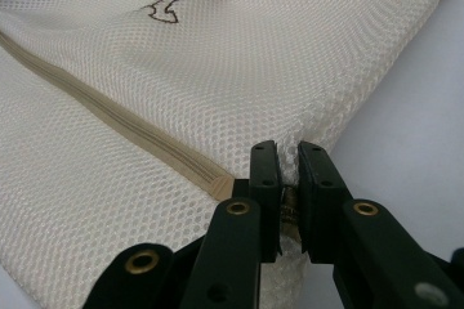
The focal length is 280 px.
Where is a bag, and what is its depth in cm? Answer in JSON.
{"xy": [142, 86], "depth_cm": 16.5}
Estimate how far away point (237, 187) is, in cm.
8.7
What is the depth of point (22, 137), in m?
0.17
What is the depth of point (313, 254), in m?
0.08
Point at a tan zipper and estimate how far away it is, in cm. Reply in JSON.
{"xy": [188, 162], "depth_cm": 13.0}
